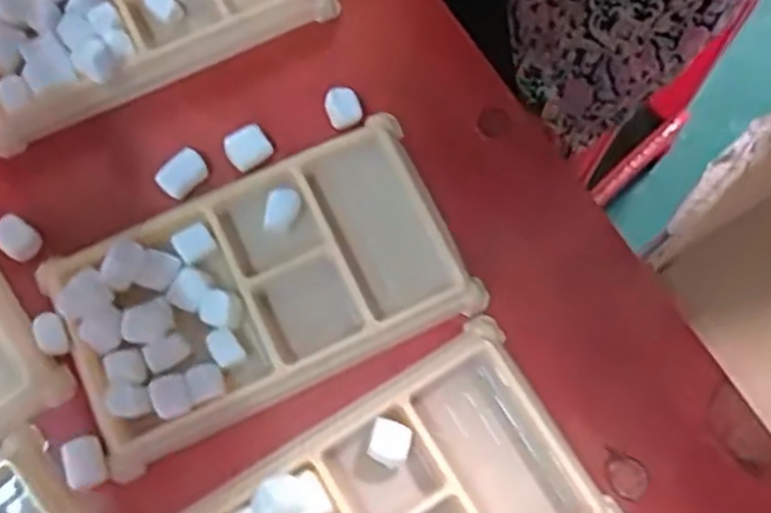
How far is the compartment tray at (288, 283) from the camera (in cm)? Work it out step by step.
Edge pixels: (80, 380), (438, 208)
True size ≈ 13.7 cm
Size in the image = √((438 - 80)² + (380 - 208)²) = 397 px
Focal length ≈ 790 px
Distance from the camera = focal length · true size / size in the image = 790 · 13.7 / 397 = 27.3 cm
